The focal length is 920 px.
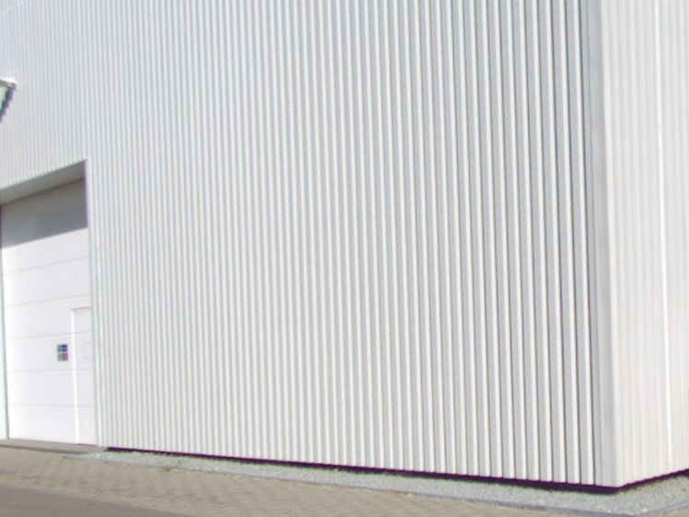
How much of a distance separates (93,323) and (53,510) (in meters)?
6.97

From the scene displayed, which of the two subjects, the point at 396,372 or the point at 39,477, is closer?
the point at 396,372

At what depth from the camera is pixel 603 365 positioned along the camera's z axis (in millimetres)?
7531

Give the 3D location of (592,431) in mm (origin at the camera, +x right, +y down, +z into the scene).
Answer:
(2115, 1423, 7580)

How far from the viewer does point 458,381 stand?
8824mm

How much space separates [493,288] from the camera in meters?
8.51

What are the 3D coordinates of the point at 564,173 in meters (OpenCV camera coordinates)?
(1.93, -0.73, 7.97)

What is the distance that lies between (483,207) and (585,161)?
119 cm

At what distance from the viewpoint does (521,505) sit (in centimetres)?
756

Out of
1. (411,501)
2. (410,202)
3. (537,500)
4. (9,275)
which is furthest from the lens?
(9,275)

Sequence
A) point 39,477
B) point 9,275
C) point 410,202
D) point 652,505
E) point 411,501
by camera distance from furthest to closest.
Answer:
point 9,275
point 39,477
point 410,202
point 411,501
point 652,505

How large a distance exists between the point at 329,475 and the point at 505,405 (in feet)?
8.48

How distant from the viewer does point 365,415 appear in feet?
32.3

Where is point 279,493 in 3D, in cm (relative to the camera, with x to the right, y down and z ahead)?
(-64, 231, 937)

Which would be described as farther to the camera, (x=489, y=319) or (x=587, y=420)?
(x=489, y=319)

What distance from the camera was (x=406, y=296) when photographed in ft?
30.8

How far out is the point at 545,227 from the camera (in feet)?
26.6

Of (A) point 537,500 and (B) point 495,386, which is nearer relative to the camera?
(A) point 537,500

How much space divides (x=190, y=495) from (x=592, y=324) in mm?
4629

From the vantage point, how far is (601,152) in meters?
7.68

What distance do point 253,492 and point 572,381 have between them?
144 inches

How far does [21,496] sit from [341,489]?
3823 mm

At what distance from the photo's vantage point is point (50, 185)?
17144mm
